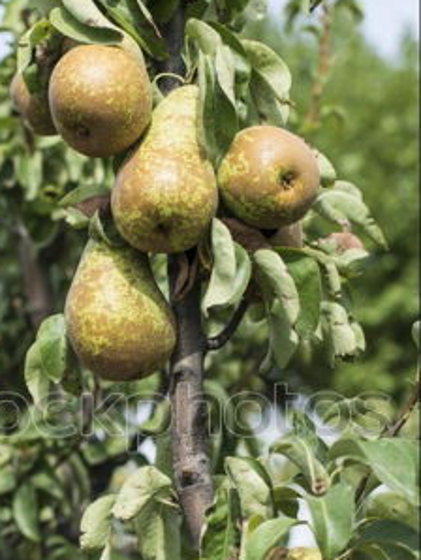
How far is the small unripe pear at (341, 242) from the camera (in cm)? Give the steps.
Edge pixels: (324, 239), (363, 249)
True span ≈ 4.1 cm
Span in pixels = sqrt((363 - 324)^2 + (249 - 239)^2) = 40 px
Focal length ≈ 1100 px
Distance from the camera = focal length * true span / span in pixels = 1100 * 4.1 / 40 = 112.8 cm
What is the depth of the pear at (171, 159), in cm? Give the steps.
Edge pixels: (175, 88), (174, 254)
True span ≈ 14.2 cm
Span in pixels = sqrt((175 - 174)^2 + (254 - 88)^2) = 166 px
Distance from the camera = focal length * true span / span in pixels = 1100 * 14.2 / 166 = 94.1 cm
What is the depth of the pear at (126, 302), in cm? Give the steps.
Edge pixels: (119, 247), (119, 382)
True span ≈ 12.0 cm
Span in pixels = 382 - 247 = 135 px
Distance from the camera = focal length * true span / span in pixels = 1100 * 12.0 / 135 = 97.8 cm
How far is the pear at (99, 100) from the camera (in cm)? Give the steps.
Edge pixels: (99, 44), (100, 158)
True span ≈ 9.9 cm
Span in pixels = sqrt((100 - 99)^2 + (158 - 44)^2) = 114 px
Distance from the camera = focal length * true span / span in pixels = 1100 * 9.9 / 114 = 95.5 cm
